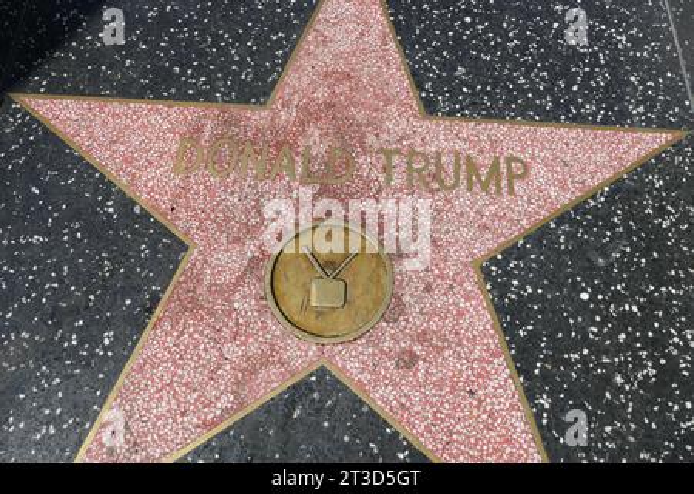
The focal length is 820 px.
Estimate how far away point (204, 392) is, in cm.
90.7
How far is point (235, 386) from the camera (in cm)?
91.0
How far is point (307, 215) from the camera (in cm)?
97.7
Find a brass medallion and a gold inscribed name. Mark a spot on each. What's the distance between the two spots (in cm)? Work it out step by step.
Brass medallion: at (329, 283), depth ≈ 93.9 cm
Gold inscribed name: at (346, 167), depth ≈ 100.3 cm
Gap in the image plane ≈ 13.9 cm
Depth gap = 100.3 − 93.9 = 6.4 cm
Distance = √(gap in the image plane² + depth gap²) = √(13.9² + 6.4²) = 15.3 cm
